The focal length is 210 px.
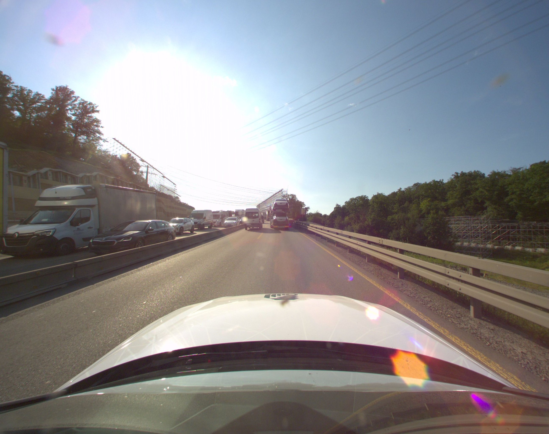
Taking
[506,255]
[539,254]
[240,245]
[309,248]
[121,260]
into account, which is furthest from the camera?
[506,255]

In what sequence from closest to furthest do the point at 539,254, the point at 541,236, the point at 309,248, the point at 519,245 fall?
the point at 309,248 < the point at 539,254 < the point at 541,236 < the point at 519,245

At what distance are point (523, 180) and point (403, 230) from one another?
5157 cm

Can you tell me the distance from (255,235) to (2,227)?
12703mm

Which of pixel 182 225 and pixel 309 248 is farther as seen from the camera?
pixel 182 225

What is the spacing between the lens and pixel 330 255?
8.13 metres

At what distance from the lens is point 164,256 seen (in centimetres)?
826

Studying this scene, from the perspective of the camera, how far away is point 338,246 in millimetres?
10824

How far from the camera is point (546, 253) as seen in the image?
58.5m

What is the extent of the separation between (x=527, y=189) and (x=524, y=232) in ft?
50.0

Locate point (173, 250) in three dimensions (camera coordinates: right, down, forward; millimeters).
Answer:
(-4864, 1562, 9488)

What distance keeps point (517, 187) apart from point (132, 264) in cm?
11614

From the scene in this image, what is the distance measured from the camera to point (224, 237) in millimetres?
16389

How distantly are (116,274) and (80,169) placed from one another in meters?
94.1

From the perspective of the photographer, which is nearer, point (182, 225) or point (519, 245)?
point (182, 225)

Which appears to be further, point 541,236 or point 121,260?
point 541,236

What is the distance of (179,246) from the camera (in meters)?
10.1

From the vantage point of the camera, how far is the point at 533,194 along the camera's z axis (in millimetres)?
70120

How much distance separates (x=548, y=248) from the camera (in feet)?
217

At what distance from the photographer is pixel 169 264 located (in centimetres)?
668

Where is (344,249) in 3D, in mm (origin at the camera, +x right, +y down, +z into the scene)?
(3143, 1588, 9746)

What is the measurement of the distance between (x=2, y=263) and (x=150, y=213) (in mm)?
7505

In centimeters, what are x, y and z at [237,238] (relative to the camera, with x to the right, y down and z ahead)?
(-308, 165, 1541)
